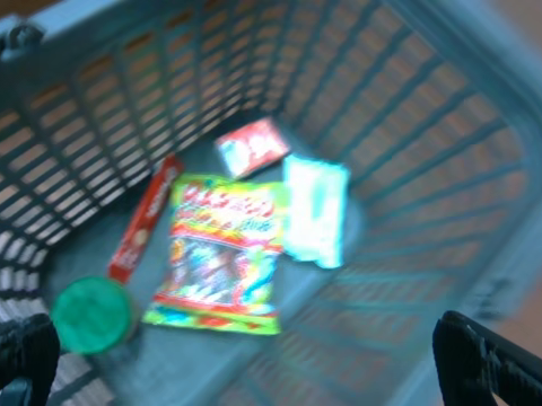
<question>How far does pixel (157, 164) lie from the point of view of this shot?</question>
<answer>It's 16.1 in away.</answer>
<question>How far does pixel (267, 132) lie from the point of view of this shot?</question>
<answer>It's 17.7 in away.</answer>
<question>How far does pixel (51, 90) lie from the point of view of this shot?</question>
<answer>It's 8.9 in away.</answer>
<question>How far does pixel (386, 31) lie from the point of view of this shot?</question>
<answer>It's 11.6 in away.</answer>
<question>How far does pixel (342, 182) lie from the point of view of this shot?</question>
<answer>It's 17.5 in away.</answer>
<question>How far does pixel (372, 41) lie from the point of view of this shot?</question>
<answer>It's 12.2 in away.</answer>
